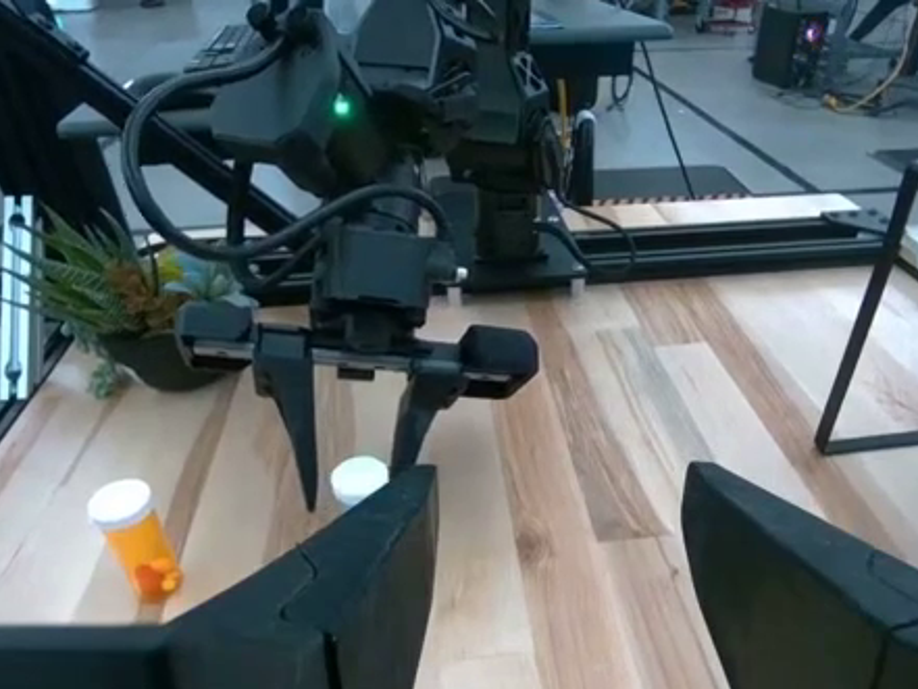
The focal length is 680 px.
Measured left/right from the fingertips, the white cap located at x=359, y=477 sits 7.8cm to the left.
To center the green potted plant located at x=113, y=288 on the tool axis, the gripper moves 24.9cm to the left and 3.7cm down.
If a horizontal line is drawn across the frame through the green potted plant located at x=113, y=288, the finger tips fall below it.
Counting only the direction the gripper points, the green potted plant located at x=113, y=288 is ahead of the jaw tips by 30.6cm.
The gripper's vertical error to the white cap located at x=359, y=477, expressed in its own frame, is 9.9cm down.
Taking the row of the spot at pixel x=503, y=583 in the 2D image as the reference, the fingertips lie above it.
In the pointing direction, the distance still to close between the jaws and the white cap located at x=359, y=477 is 18.4cm.
